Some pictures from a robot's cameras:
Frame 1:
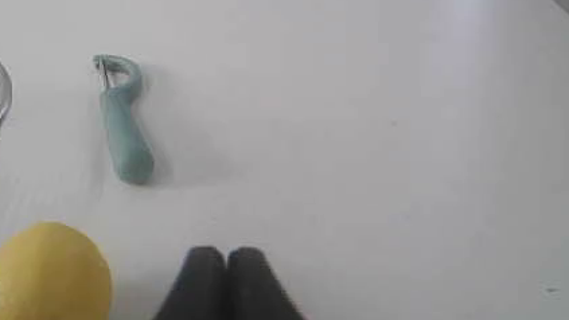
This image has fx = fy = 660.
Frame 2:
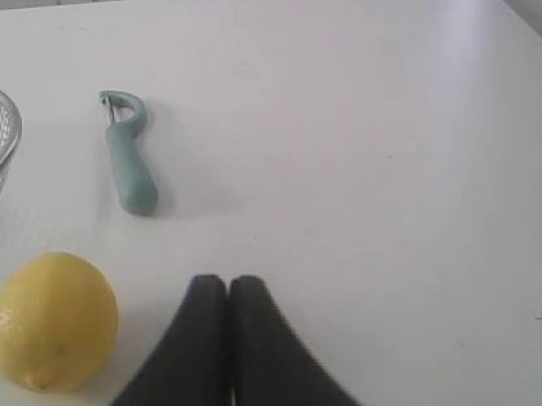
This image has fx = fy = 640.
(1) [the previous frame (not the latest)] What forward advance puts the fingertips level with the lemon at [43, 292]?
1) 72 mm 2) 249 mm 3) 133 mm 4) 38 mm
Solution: 3
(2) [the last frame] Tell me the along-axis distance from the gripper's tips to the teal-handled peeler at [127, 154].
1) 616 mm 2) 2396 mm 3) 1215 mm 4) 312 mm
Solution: 4
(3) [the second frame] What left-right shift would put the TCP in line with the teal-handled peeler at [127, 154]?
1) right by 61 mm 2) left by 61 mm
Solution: 2
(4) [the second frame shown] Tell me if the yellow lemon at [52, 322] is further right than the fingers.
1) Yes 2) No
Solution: 2
